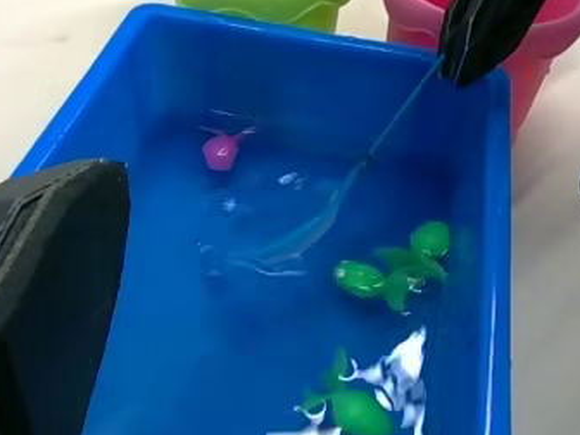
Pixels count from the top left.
### Tell me how far into the scene the spot at pixel <340, 25> sits, measured from the camera.
445 millimeters.

### What's the depth to the spot at pixel <287, 31>?
329 millimeters.

### Which is the closer of the two, the spot at pixel <57, 151> or the spot at pixel <465, 154>?
The spot at pixel <57, 151>.

### I want to know how far the spot at pixel <247, 244> is from the camera.
317 millimeters.

### i need the depth for the spot at pixel <233, 104>
357 millimeters.

### Give me the range from the camera to the spot at pixel <270, 194>.
340 millimeters.

